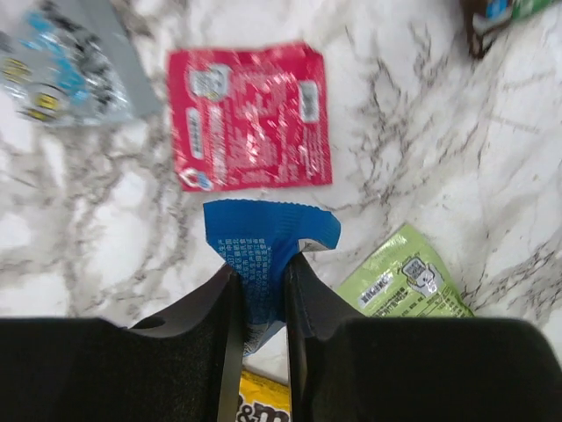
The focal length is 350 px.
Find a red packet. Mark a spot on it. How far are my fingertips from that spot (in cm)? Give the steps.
Where the fingertips would meet: pixel (267, 258), depth ≈ 14.9 cm
Red packet: pixel (250, 116), depth ≈ 21.2 cm
Ahead = object depth − fingertip depth = 21.2 − 14.9 = 6.3 cm
Right of the fingertips ≈ -1.3 cm
Down from the fingertips ≈ -7.9 cm
Total distance = √(ahead² + right² + down²) = √(6.3² + (-1.3)² + (-7.9)²) = 10.2 cm
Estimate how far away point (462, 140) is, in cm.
20.6
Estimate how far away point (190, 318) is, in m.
0.077
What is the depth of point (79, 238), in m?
0.280
